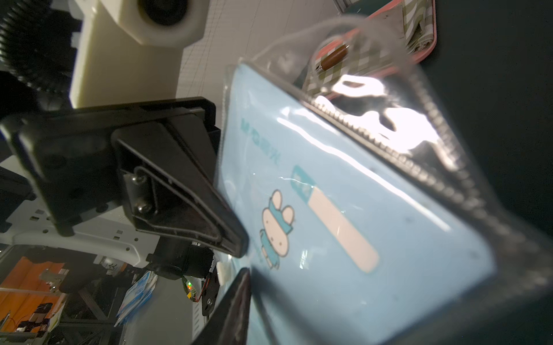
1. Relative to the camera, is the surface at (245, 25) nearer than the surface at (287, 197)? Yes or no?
No
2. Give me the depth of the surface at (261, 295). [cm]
9.0 cm
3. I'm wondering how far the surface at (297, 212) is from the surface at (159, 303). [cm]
72.1 cm
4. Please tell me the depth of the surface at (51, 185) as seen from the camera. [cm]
9.4 cm
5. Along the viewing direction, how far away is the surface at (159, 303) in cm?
57.5 cm
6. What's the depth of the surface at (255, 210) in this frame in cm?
8.5 cm
